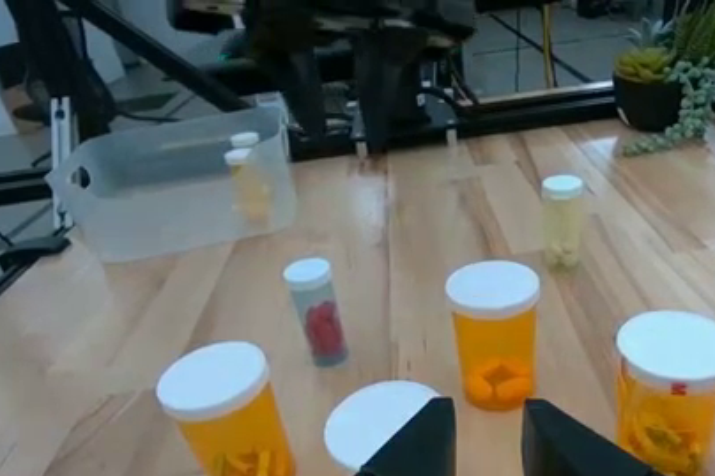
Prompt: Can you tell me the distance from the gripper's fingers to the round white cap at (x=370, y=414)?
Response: Looks like 0.10 m.

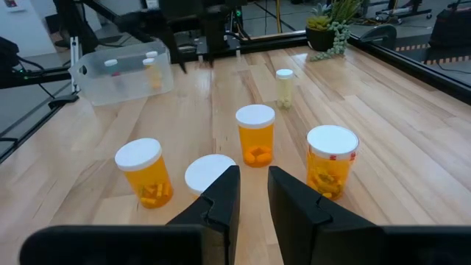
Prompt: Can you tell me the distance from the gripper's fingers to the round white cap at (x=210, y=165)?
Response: Looks like 0.10 m.

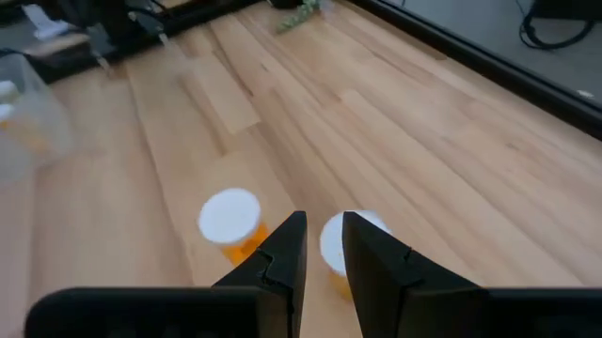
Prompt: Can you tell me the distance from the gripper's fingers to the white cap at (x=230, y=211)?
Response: Looks like 0.12 m.

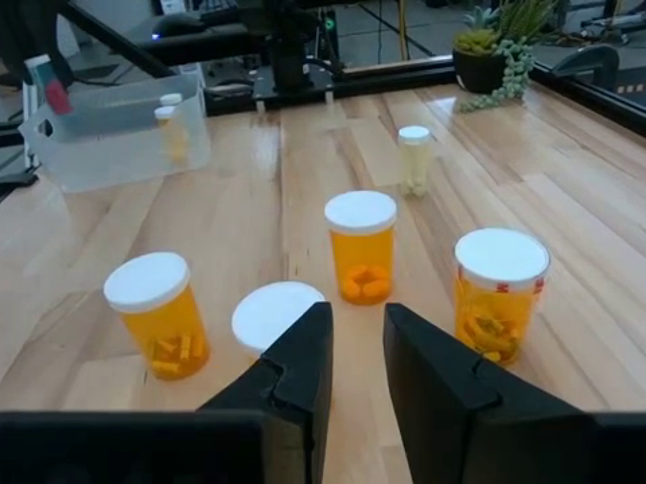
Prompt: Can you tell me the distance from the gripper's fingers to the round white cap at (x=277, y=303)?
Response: Looks like 0.10 m.

